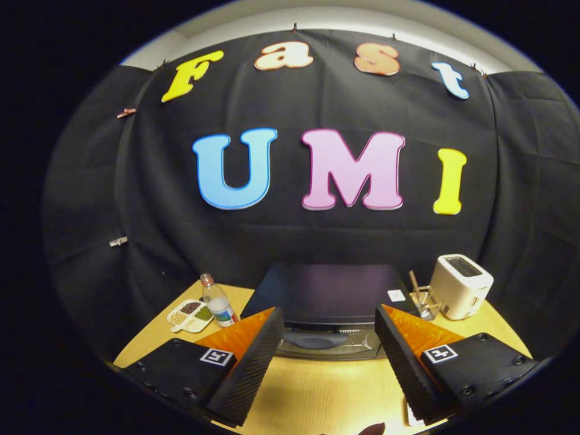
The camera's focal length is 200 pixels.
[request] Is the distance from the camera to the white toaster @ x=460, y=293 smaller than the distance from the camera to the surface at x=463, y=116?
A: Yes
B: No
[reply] A: Yes
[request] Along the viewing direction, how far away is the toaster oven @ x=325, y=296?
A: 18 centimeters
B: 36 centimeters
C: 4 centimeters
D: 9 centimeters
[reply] B: 36 centimeters
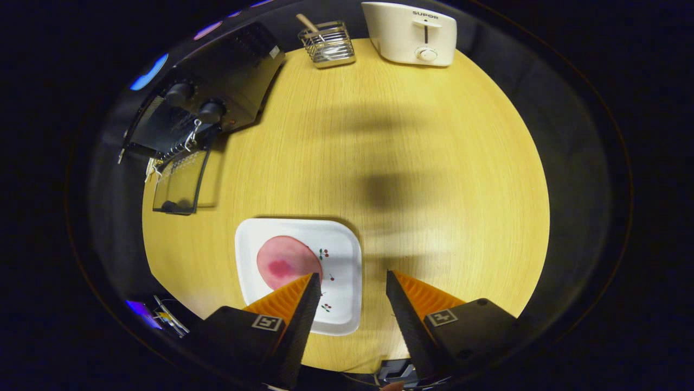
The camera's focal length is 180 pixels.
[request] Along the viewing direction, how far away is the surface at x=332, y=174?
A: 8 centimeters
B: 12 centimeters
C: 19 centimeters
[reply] C: 19 centimeters
